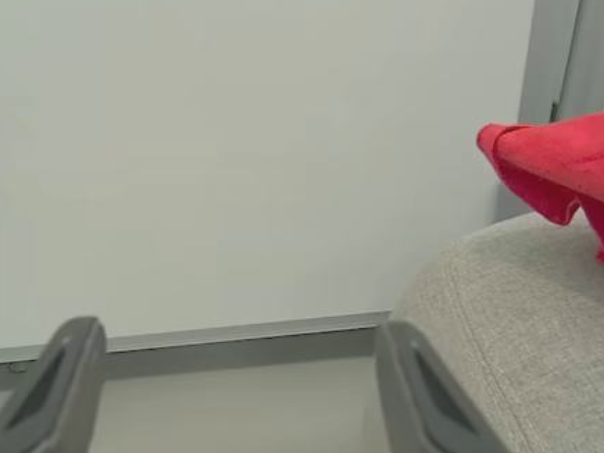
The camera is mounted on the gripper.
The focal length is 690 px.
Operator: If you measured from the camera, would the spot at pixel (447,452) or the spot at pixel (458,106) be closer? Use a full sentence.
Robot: Comparing the spot at pixel (447,452) with the spot at pixel (458,106), the nearer to the camera is the spot at pixel (447,452).
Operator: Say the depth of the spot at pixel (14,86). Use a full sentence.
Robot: The depth of the spot at pixel (14,86) is 57.5 cm.
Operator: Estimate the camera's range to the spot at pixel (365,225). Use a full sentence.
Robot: By my estimate, the spot at pixel (365,225) is 69.4 cm from the camera.
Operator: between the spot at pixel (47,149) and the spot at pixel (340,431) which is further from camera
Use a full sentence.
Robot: Between the spot at pixel (47,149) and the spot at pixel (340,431), the greater distance from the camera belongs to the spot at pixel (340,431).
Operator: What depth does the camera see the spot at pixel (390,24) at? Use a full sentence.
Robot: The camera sees the spot at pixel (390,24) at a depth of 59.9 cm.
